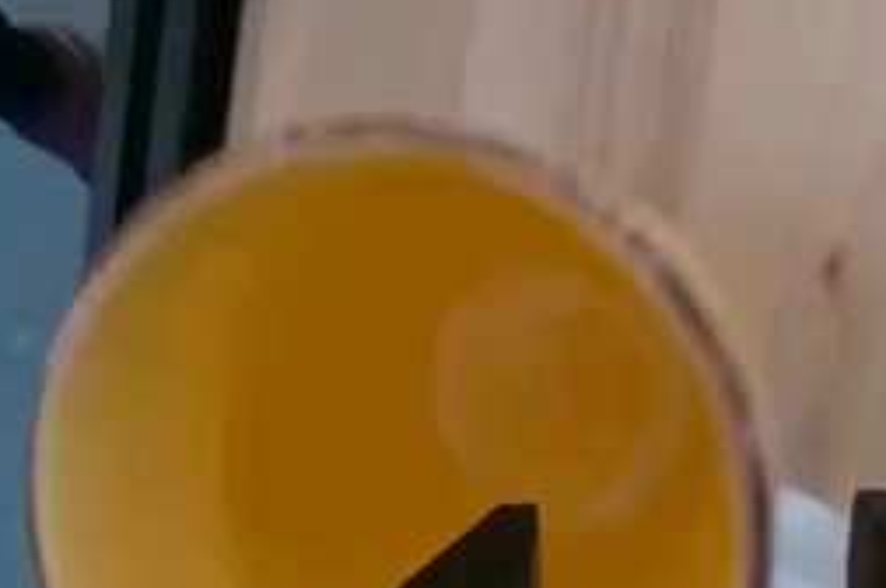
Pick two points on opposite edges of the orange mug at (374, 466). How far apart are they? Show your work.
Actual size ≈ 8.3 cm
Edges: (45, 376), (765, 574)
Size in the image = √((765 − 45)² + (574 − 376)²) = 747 px
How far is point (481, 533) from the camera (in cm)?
9.7
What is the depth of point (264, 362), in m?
0.147
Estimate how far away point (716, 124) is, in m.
0.218
